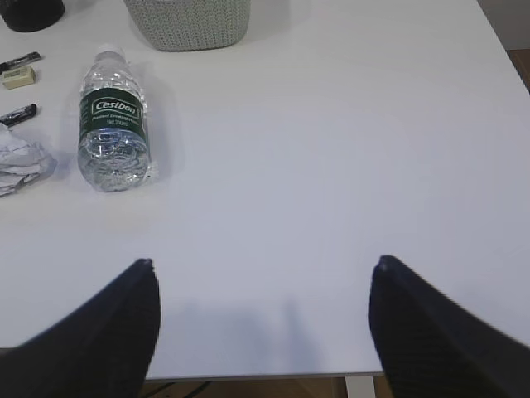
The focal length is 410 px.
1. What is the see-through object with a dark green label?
A plastic bottle
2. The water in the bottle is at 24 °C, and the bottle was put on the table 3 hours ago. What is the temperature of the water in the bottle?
The water in the bottle is at 24 °C.
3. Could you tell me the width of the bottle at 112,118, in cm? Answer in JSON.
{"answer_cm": 6.3}
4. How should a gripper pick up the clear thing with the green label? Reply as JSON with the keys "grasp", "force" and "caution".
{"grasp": "close the jaws across its narrow width, around the middle", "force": "gentle but firm", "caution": "thin plastic can crumple and the smooth surface may slip or roll"}
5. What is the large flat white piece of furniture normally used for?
Putting things on
